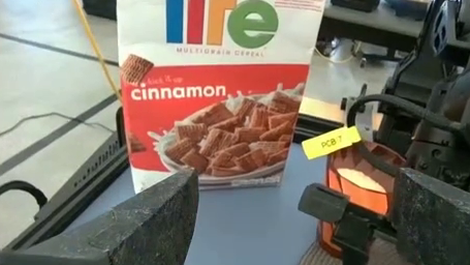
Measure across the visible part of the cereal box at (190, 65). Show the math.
True size ≈ 19.1 cm
Edge pixels: (121, 65), (308, 65)
Apparent size = 308 − 121 = 187 px
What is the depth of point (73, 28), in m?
3.16
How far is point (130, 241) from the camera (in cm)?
6.5
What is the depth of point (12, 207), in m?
1.31
